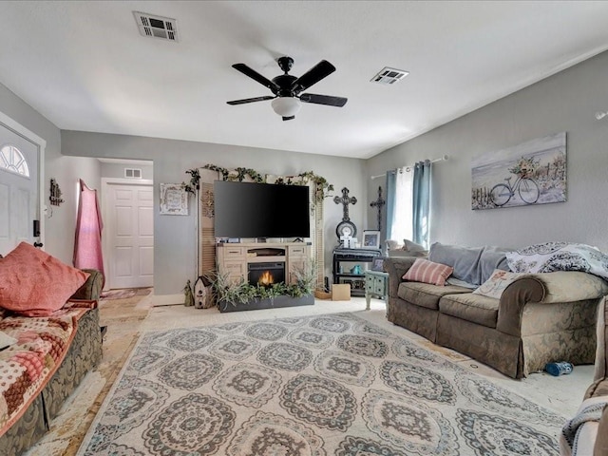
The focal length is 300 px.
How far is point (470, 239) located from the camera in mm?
3496

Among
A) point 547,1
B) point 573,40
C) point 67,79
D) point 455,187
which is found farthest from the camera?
point 455,187

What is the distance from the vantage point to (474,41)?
2201 millimetres

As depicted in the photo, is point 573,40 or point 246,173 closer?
point 573,40

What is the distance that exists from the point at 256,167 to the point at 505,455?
4435 millimetres

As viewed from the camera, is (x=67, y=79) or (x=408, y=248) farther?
(x=408, y=248)

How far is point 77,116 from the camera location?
11.7 feet

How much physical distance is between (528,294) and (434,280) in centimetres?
111

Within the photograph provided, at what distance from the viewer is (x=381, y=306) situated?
4234 millimetres

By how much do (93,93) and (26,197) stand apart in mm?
1348

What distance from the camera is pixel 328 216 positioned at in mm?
5430

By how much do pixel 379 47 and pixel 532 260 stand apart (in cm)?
208

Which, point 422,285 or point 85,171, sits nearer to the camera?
point 422,285

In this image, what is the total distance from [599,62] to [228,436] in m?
3.66

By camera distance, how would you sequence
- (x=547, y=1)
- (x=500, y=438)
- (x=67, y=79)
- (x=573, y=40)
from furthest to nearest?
(x=67, y=79), (x=573, y=40), (x=547, y=1), (x=500, y=438)

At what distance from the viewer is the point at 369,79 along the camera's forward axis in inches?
108

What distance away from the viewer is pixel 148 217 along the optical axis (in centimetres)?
580

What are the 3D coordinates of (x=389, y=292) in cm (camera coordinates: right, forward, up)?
(98, 345, -73)

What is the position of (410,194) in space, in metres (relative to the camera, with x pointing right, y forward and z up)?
(1.56, 4.41, 0.49)

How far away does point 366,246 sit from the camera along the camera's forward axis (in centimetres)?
512

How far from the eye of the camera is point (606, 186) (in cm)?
233

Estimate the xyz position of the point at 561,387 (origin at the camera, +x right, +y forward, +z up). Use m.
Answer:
(1.68, 1.96, -1.03)

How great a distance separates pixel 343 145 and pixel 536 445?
421cm
